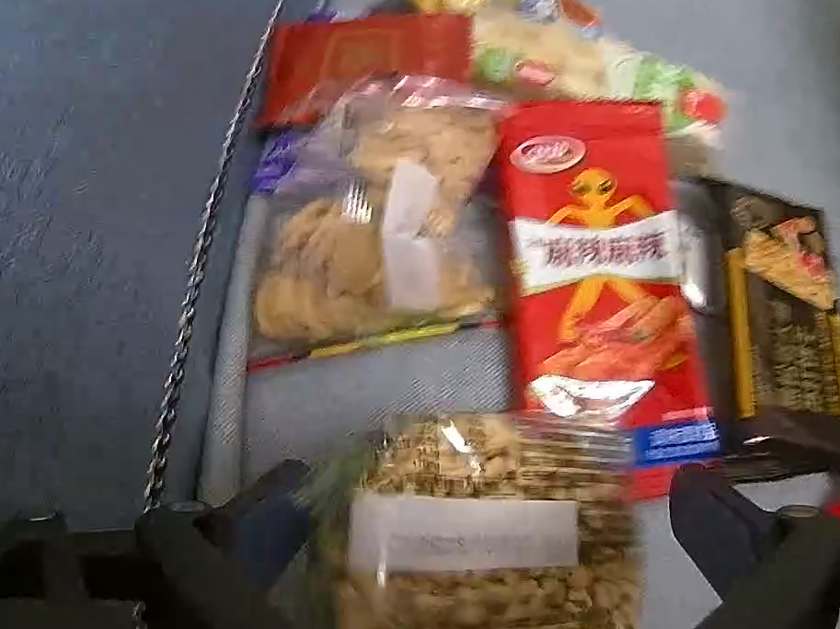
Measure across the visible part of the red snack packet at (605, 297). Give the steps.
Real span ≈ 5.4 cm
Edge pixels: (511, 314), (679, 284)
Span in pixels = √((679 - 511)² + (314 - 284)²) = 171 px
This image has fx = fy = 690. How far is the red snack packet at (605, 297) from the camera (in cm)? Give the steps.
Distance from the camera = focal length × real span / span in pixels = 690 × 5.4 / 171 = 21.8 cm
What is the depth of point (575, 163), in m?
0.227
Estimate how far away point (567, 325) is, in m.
0.207
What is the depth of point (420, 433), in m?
0.144
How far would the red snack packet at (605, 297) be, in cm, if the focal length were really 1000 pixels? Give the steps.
Distance from the camera = focal length × real span / span in pixels = 1000 × 5.4 / 171 = 31.6 cm
